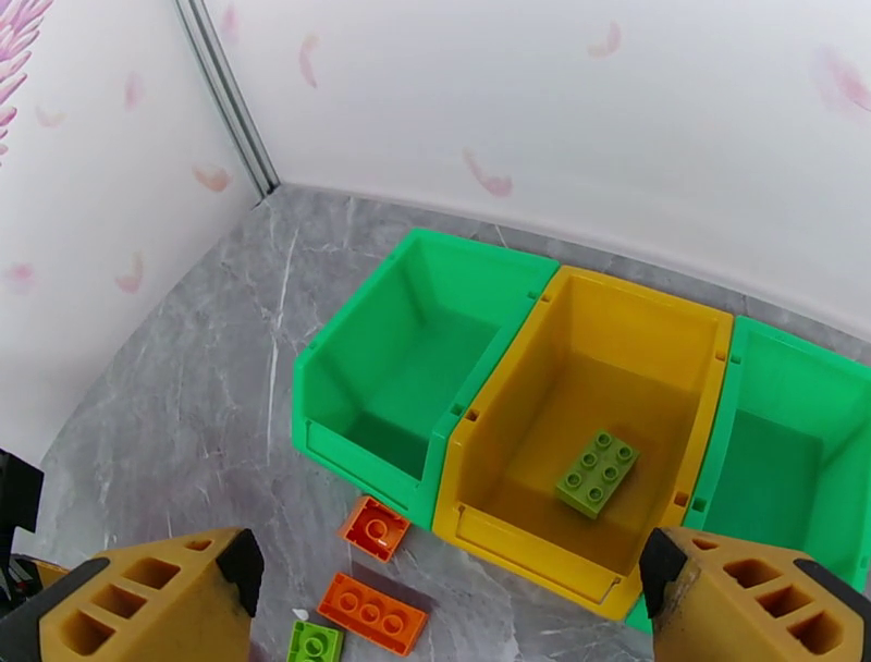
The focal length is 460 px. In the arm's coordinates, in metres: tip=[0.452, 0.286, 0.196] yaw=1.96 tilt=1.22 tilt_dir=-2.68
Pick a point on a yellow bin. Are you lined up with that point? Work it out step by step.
Yellow bin: at (642, 294)
Where the gripper would land, going straight down: (510, 625)
Gap right in the picture ~ 0.101 m
Gap up in the picture ~ 0.170 m
Picture right, in the arm's axes = (cos(yaw), sin(yaw)) = (cos(1.96), sin(1.96)) = (-0.379, 0.925)
Picture up, in the arm's axes = (-sin(yaw), cos(yaw)) = (-0.925, -0.379)
Move = gap right * picture right + gap up * picture up = 0.101 * (-0.379, 0.925) + 0.170 * (-0.925, -0.379) = (-0.196, 0.029) m
Goal = tip + move = (0.452, 0.286) + (-0.196, 0.029) = (0.256, 0.315) m
Length of the move = sqrt((-0.196)**2 + 0.029**2) = 0.198 m
Lined up (within 0.02 m)? 0.198 >= 0.02, so no
